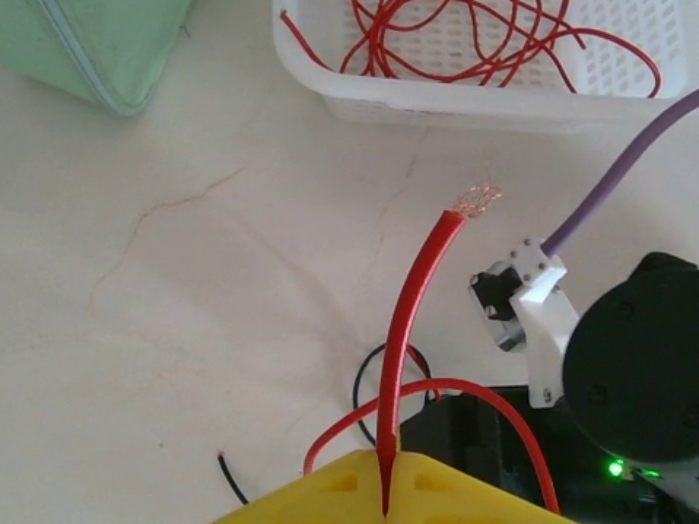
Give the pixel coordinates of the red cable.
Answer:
(412, 310)

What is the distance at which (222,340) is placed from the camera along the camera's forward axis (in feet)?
1.210

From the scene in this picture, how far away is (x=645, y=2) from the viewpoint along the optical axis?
0.382 m

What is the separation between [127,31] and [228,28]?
0.104 meters

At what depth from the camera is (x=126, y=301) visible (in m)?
0.368

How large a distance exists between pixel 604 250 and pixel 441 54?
0.622 ft

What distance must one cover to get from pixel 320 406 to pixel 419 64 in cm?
25.5

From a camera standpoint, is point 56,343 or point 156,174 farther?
point 156,174

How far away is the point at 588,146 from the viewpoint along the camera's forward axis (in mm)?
432

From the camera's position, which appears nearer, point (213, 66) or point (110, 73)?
point (110, 73)

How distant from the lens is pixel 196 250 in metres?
0.381

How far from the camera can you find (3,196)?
37.6cm

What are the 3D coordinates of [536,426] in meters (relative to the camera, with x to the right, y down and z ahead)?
(0.081, 0.071, 0.242)

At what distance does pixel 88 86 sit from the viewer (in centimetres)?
33.6

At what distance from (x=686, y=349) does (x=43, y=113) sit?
0.401 meters

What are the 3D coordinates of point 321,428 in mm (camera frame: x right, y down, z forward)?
(-17, 105, 362)

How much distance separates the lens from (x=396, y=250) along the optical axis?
1.297 feet

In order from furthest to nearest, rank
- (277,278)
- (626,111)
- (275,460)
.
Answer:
(277,278) > (275,460) > (626,111)
